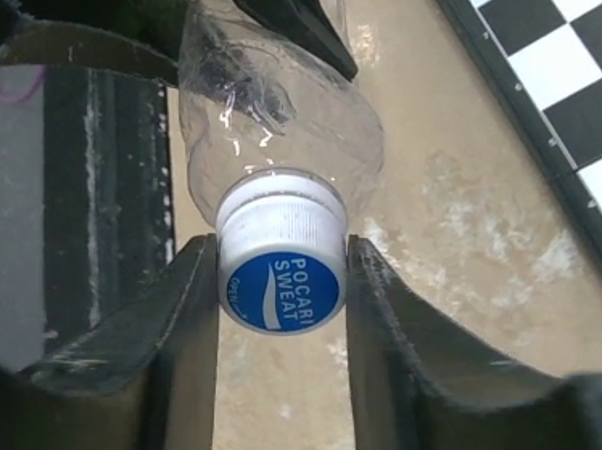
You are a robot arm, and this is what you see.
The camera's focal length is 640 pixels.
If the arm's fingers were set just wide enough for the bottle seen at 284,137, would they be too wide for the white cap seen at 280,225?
Yes
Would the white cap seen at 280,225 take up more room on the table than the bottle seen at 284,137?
No
